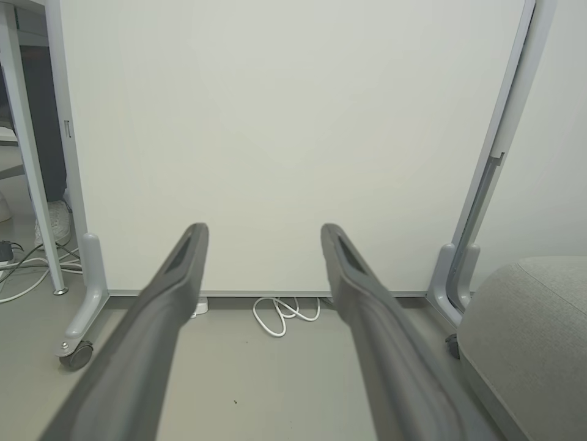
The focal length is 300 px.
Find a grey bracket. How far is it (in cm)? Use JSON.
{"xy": [96, 296], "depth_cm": 75.9}
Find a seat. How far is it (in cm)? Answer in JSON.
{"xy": [561, 332], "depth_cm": 43.6}
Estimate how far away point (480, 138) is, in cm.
72.9
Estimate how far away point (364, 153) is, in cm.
71.7
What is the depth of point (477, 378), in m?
0.590
